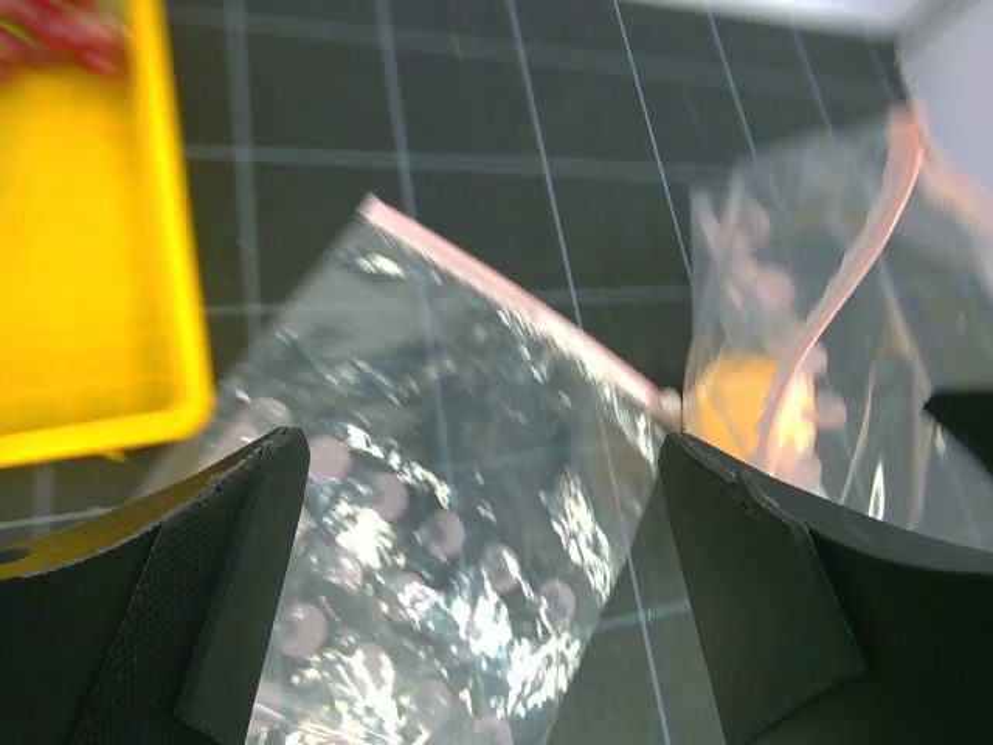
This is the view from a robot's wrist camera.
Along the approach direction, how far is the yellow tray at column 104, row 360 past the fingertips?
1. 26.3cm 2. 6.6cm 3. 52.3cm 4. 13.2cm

4. 13.2cm

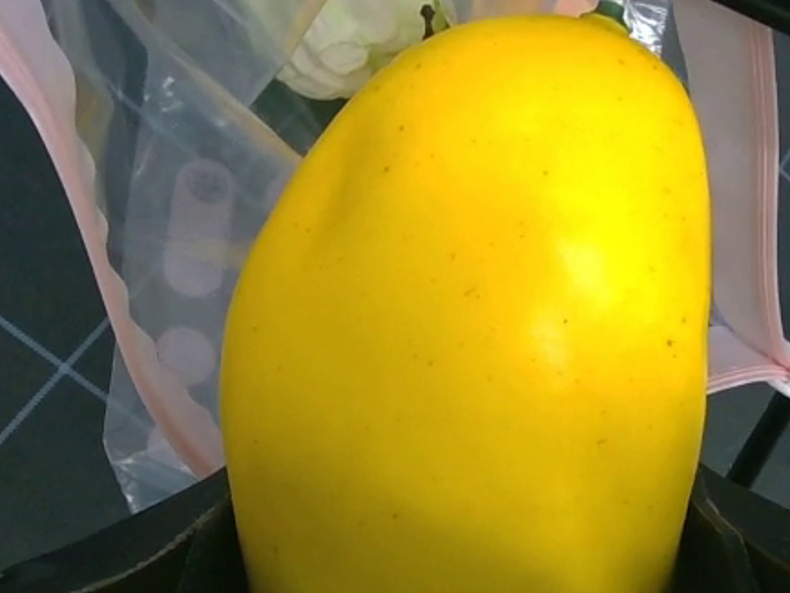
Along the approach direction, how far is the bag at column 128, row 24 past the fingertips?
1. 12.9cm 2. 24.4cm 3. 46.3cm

2. 24.4cm

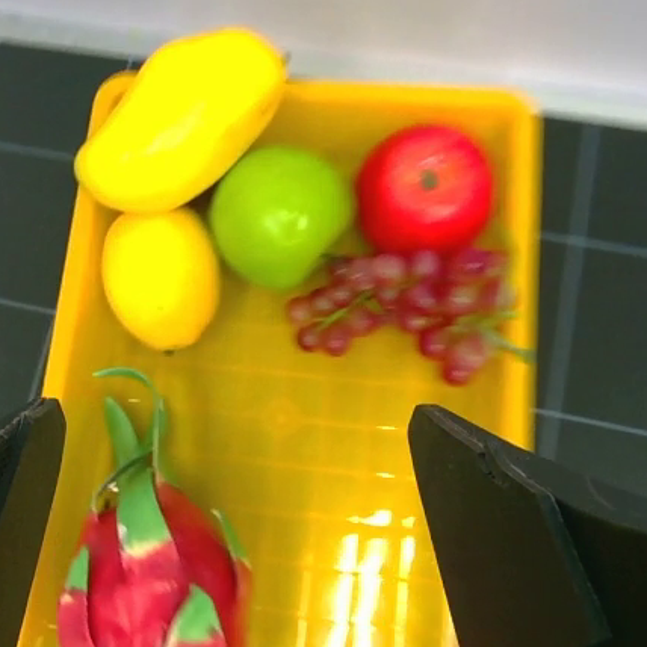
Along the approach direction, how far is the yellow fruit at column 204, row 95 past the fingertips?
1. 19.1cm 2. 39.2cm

1. 19.1cm

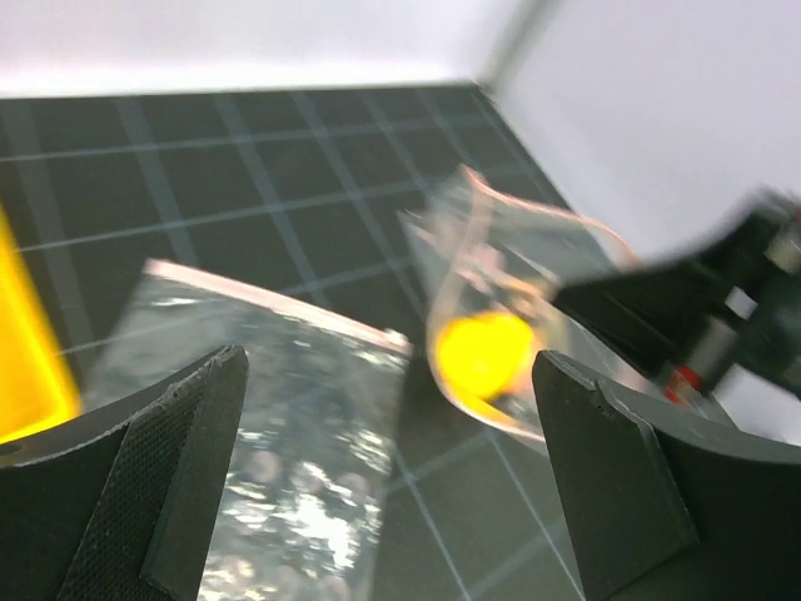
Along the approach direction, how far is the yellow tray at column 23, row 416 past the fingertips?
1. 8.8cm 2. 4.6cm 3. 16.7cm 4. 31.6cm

1. 8.8cm

